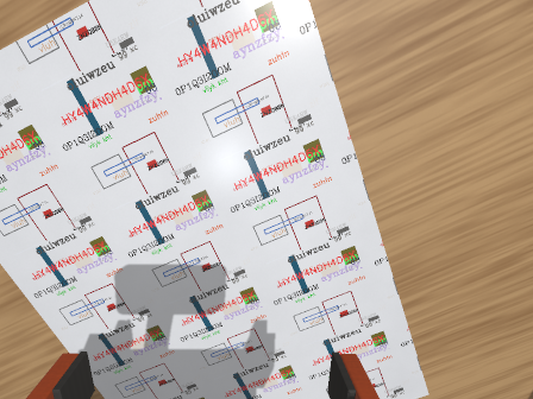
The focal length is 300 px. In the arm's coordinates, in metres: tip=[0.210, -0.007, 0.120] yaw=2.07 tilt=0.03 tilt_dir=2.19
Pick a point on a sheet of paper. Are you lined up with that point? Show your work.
Sheet of paper: at (180, 204)
Spot straight below the gripper: (220, 262)
Gap right in the image ≈ -0.022 m
Gap up in the image ≈ 0.036 m
Image right, in the arm's axes = (cos(yaw), sin(yaw)) = (cos(2.07), sin(2.07)) = (-0.479, 0.878)
Image up, in the arm's axes = (-sin(yaw), cos(yaw)) = (-0.878, -0.479)
Move = gap right × image right + gap up × image up = -0.022 × (-0.479, 0.878) + 0.036 × (-0.878, -0.479) = (-0.021, -0.037) m
Target = tip + move = (0.210, -0.007) + (-0.021, -0.037) = (0.189, -0.044) m
Length of the move = √((-0.021)² + (-0.037)²) = 0.043 m
Lined up (within 0.02 m)? 0.043 ≥ 0.02, so no
